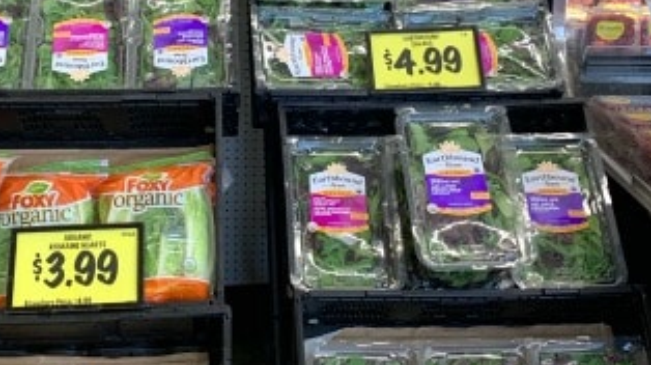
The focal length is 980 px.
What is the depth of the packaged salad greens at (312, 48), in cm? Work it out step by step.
Opposite edges: (250, 23), (391, 23)
Actual span ~ 34.1 cm
Span in pixels = 391 - 250 = 141 px
Depth = focal length * actual span / span in pixels = 980 * 34.1 / 141 = 237.0 cm
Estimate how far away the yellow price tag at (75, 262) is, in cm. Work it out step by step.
Opposite edges: (9, 268), (142, 266)
Actual span ~ 25.9 cm
Span in pixels = sqrt((142 - 9)**2 + (268 - 266)**2) = 133 px
Depth = focal length * actual span / span in pixels = 980 * 25.9 / 133 = 190.8 cm
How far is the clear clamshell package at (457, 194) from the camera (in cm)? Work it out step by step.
Opposite edges: (450, 106), (466, 279)
Actual span ~ 36.8 cm
Span in pixels = sqrt((466 - 450)**2 + (279 - 106)**2) = 174 px
Depth = focal length * actual span / span in pixels = 980 * 36.8 / 174 = 207.3 cm
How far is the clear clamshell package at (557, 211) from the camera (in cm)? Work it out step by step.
Opposite edges: (564, 134), (564, 289)
Actual span ~ 33.8 cm
Span in pixels = 289 - 134 = 155 px
Depth = focal length * actual span / span in pixels = 980 * 33.8 / 155 = 213.7 cm
